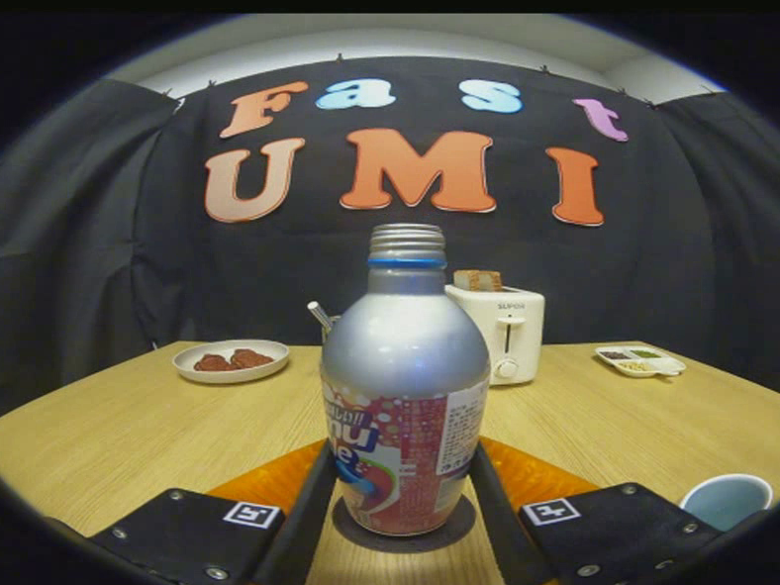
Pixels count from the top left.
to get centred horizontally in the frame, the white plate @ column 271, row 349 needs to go right.
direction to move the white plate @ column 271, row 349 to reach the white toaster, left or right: right
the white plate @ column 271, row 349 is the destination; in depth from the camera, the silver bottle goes farther
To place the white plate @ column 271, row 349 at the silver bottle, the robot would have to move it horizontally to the right in the image.
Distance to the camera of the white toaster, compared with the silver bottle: farther.
